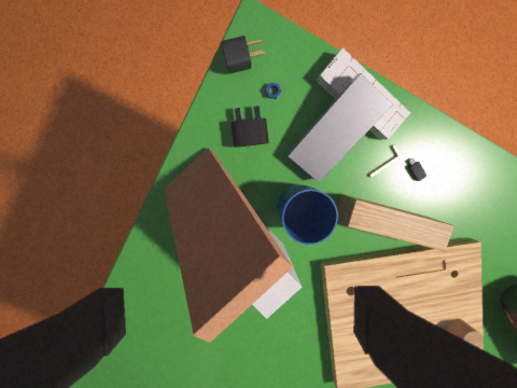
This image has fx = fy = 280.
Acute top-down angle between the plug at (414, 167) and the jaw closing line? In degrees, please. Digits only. 57
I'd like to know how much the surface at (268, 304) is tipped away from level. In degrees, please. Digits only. 0
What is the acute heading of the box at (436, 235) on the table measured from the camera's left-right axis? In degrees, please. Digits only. 15
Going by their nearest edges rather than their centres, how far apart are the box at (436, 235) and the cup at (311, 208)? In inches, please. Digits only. 0.8
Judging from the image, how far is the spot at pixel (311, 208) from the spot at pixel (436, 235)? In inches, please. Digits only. 5.7
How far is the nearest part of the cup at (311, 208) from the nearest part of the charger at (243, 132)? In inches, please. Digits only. 2.3
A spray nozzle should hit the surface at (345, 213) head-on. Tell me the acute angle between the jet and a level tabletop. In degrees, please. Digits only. 1
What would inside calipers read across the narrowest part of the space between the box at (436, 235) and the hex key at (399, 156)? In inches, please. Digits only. 1.1
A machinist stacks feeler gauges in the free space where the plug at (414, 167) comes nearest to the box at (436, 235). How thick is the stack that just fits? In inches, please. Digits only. 1.6
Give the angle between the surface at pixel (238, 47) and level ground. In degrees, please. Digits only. 0
